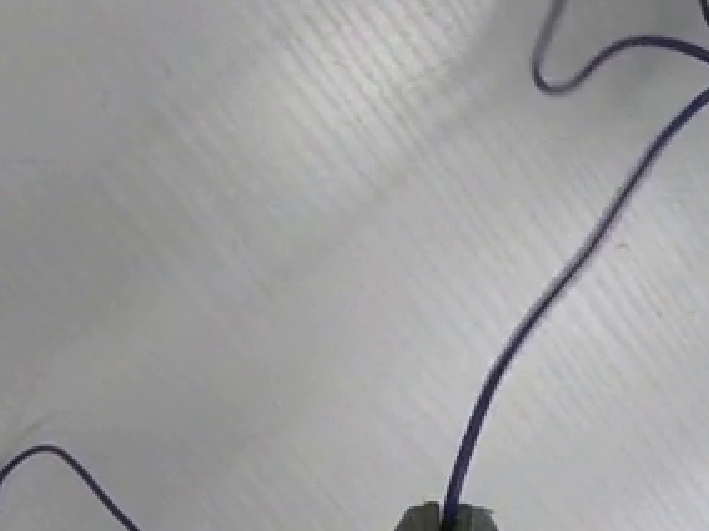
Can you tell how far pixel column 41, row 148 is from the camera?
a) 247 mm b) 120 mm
a) 247 mm
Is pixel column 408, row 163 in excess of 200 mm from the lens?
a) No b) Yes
b) Yes
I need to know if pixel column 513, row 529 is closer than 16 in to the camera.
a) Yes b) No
a) Yes
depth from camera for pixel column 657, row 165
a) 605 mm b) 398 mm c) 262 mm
c) 262 mm
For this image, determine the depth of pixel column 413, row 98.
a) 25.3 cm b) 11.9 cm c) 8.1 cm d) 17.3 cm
a) 25.3 cm
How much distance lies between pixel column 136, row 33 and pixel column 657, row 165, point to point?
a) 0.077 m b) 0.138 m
b) 0.138 m
